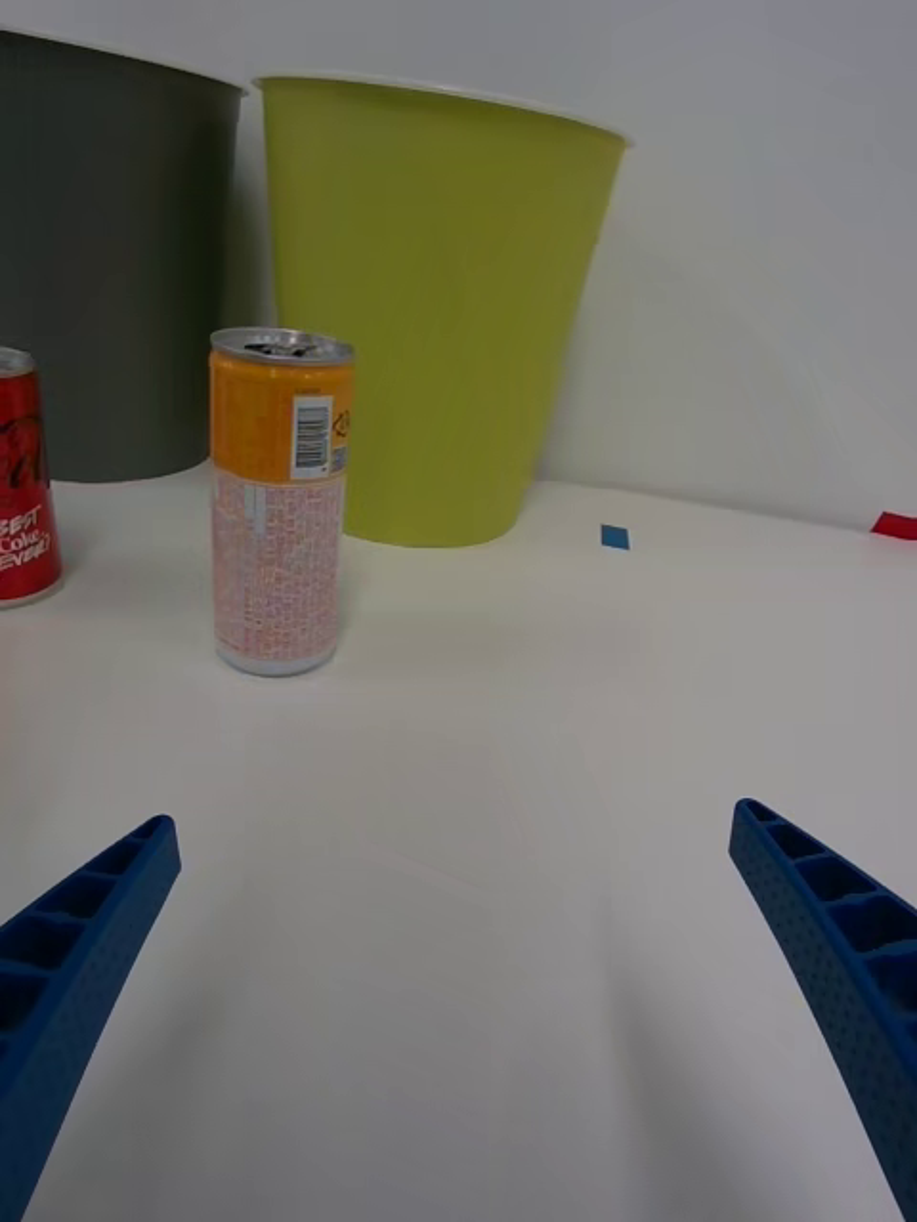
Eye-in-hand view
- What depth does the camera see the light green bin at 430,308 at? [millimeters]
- I'd estimate 379mm.
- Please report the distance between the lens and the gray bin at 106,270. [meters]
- Depth: 0.410m.
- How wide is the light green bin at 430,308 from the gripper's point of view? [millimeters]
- I'd estimate 171mm.
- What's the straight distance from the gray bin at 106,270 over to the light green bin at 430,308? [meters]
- Roughly 0.186m.
